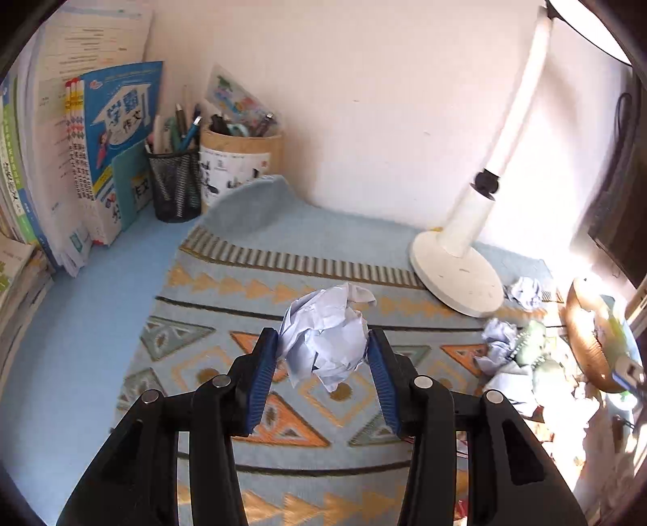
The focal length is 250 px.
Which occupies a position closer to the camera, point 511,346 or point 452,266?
point 511,346

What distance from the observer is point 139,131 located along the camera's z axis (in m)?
0.214

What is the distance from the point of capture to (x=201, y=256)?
23.7 cm

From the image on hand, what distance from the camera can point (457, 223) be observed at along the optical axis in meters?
0.295

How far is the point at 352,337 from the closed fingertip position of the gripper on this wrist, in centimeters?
3.4

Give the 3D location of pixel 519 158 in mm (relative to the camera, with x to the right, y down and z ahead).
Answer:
(325, -182, 277)

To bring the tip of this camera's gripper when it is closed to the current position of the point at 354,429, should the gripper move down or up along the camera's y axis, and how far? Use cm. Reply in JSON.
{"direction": "down", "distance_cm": 8.1}

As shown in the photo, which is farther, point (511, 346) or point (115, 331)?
point (511, 346)

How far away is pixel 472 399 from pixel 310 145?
316 millimetres

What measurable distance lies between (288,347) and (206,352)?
10.7 cm

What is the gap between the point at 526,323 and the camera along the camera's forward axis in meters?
0.274

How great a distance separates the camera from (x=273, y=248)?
27.6cm

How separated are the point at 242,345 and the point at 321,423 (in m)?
0.086

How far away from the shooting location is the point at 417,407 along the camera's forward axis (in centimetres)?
6.4

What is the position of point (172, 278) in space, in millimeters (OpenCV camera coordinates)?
(-143, 8, 209)

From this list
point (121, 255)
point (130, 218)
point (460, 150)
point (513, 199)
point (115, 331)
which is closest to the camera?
point (115, 331)

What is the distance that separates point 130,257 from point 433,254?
1.229 feet

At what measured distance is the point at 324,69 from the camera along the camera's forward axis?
22.5 cm

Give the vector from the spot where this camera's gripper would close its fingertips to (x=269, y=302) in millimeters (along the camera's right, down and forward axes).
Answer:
(-46, -5, 92)

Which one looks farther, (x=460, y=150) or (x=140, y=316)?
(x=460, y=150)

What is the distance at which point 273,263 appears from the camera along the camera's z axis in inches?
10.23

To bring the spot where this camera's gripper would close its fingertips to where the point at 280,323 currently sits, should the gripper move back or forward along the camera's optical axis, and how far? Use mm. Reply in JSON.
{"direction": "forward", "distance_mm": 78}

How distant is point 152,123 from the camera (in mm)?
235

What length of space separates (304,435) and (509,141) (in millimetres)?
366

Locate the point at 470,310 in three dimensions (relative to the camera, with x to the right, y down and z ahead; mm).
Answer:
(175, 47, 251)

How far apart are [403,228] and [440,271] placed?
10.5 cm

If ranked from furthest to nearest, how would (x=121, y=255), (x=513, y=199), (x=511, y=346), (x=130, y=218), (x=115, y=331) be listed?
(x=513, y=199), (x=130, y=218), (x=121, y=255), (x=511, y=346), (x=115, y=331)
